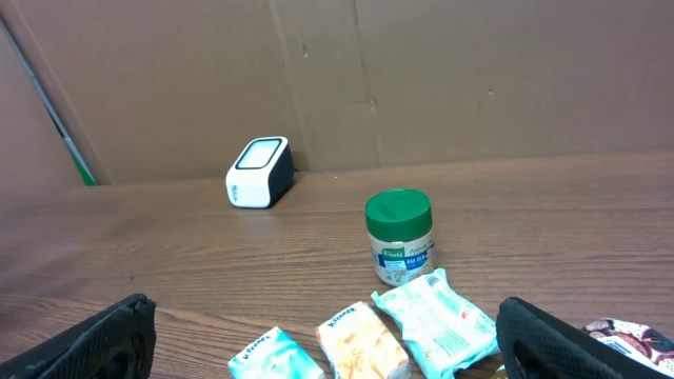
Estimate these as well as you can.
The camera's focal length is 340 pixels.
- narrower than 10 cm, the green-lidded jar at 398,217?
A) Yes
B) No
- A
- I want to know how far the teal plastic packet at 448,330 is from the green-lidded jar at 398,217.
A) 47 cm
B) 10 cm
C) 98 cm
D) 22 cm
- B
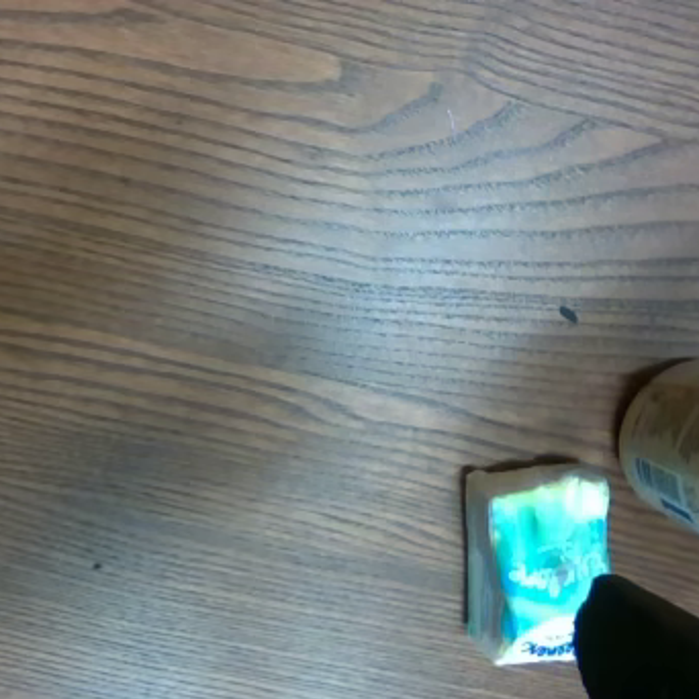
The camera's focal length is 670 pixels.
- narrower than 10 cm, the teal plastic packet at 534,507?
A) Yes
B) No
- A
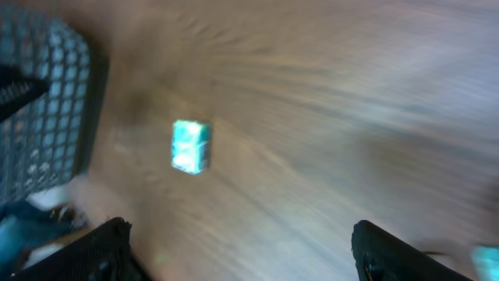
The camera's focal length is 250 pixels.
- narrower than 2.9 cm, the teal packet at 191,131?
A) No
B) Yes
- A
